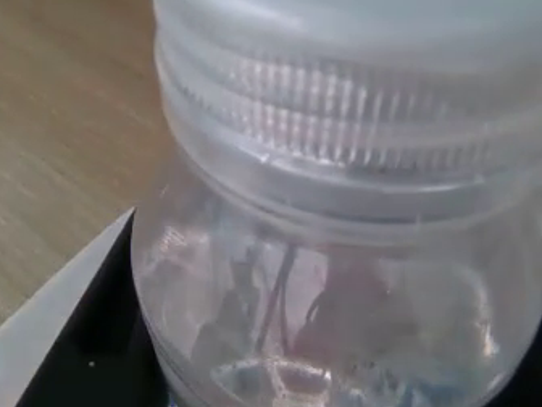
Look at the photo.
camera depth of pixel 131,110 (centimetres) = 29.6
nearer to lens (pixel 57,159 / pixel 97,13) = pixel 57,159
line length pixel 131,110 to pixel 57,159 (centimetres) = 5.0
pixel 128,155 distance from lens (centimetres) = 27.8
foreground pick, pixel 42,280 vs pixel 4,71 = pixel 42,280
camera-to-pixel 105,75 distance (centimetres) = 31.1
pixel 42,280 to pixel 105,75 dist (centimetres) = 13.6
